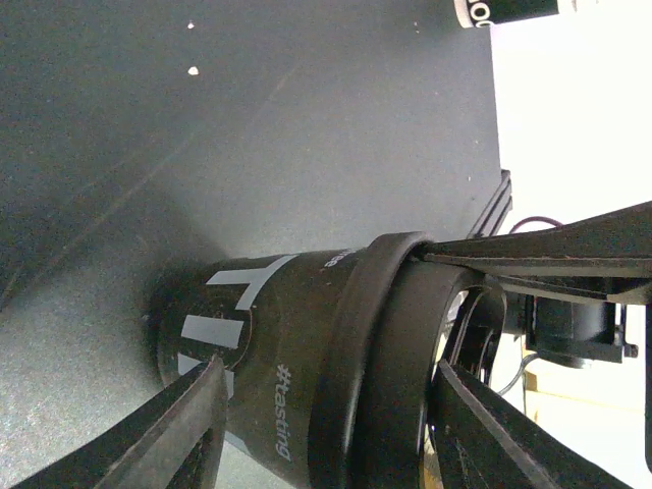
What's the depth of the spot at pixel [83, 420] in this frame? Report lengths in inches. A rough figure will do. 5in
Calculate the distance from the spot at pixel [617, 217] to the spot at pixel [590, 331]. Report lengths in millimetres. 297mm
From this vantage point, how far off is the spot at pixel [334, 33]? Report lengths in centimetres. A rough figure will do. 24cm
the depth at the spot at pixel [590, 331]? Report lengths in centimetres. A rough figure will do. 33cm
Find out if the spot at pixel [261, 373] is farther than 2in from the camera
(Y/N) Y
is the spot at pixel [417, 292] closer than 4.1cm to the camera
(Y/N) N
